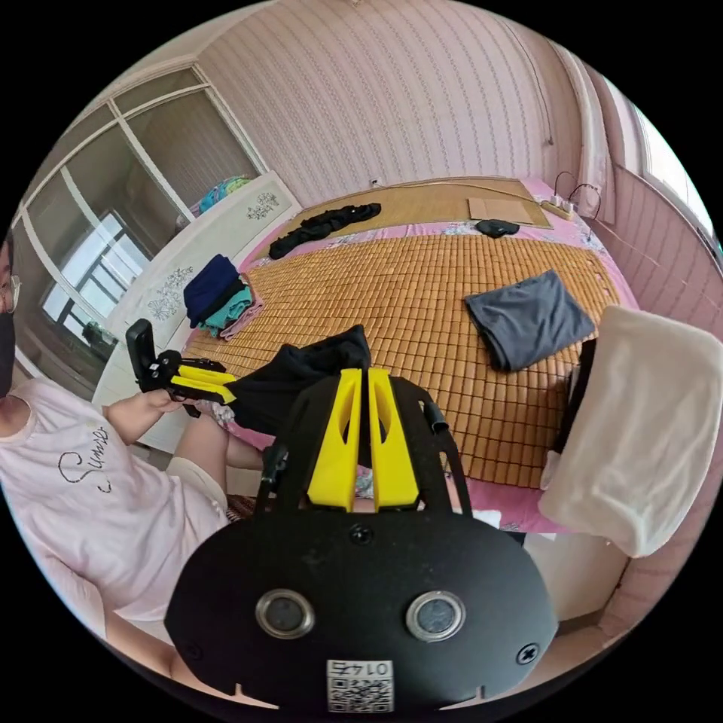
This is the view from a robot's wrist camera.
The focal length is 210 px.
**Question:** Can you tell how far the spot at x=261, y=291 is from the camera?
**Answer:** Roughly 114.0 centimeters from the viewpoint.

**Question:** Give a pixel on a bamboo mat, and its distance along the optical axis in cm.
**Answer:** x=407, y=302, 65.7 centimeters

